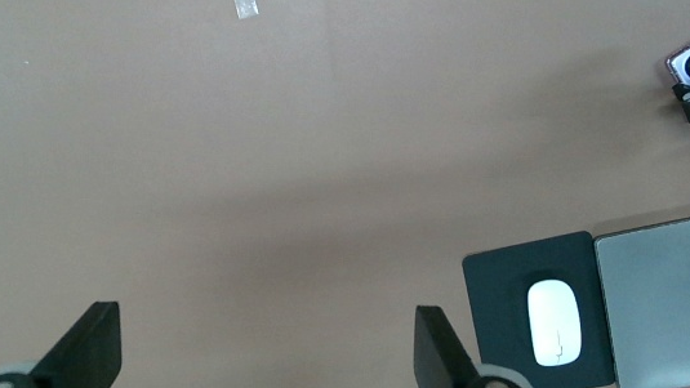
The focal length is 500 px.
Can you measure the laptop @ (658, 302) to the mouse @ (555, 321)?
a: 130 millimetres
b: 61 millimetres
a: 130 millimetres
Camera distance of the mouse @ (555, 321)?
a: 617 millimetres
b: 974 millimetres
a: 617 millimetres
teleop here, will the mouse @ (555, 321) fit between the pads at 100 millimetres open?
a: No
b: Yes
b: Yes
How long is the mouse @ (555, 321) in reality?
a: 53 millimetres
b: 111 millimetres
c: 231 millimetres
b: 111 millimetres
